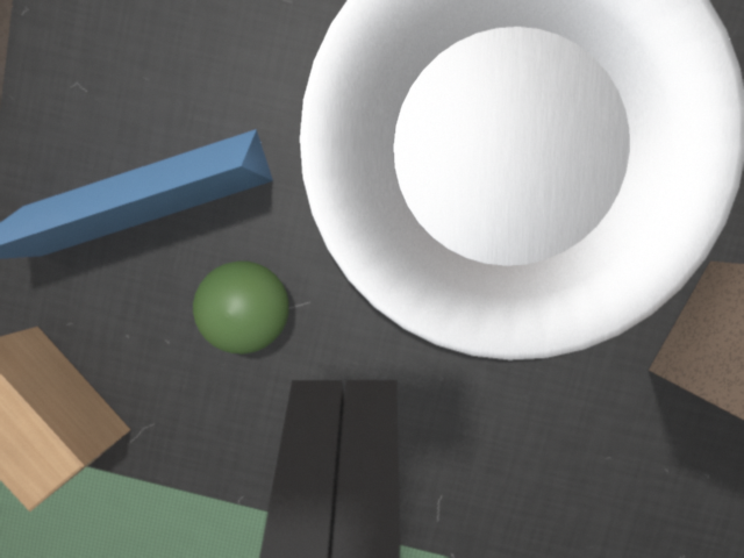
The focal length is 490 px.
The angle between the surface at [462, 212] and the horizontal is 0°.
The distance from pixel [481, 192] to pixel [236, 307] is 11.7 centimetres.
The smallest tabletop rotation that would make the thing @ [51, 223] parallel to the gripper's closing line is 17°.
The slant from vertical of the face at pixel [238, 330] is 67°.
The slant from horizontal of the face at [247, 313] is 22°.
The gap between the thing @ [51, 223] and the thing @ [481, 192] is 1.7 centimetres.
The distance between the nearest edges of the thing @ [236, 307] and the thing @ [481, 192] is 2.5 centimetres.
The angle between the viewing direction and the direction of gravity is 6°.
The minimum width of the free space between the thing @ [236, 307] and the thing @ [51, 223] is 3.0 centimetres.
